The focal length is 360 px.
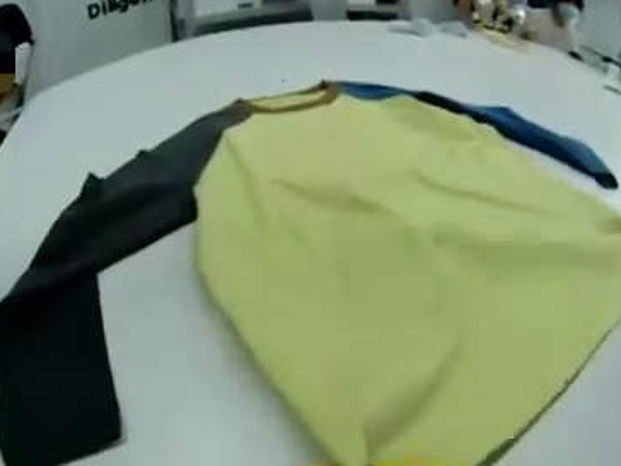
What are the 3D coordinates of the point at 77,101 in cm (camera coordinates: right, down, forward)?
(-45.4, -27.6, 56.8)

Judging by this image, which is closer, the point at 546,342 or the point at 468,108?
the point at 546,342

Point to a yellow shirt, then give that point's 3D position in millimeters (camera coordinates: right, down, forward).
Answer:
(401, 260), at (57, 17, 223)

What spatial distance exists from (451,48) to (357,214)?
82.7 cm

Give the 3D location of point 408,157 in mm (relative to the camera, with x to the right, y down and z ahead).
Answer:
(88, -71, 323)

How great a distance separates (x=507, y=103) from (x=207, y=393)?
0.58 meters

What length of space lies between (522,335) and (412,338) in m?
0.07

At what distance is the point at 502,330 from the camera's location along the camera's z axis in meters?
0.18

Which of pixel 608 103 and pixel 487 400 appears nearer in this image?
pixel 487 400

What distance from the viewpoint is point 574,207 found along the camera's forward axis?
11.12 inches

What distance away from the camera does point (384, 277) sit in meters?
0.21

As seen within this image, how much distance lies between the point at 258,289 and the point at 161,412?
0.280ft

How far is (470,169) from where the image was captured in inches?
12.34

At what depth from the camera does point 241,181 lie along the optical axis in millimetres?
290

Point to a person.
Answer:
(0, 72)

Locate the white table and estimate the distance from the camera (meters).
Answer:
(179, 439), 0.143 meters

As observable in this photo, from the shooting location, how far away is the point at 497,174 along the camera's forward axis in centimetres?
31.1

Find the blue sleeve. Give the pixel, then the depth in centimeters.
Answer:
(538, 132), 38.4 centimeters

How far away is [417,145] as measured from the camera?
34.2 cm

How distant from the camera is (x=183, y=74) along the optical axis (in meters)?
0.58

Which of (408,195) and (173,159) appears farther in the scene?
(173,159)
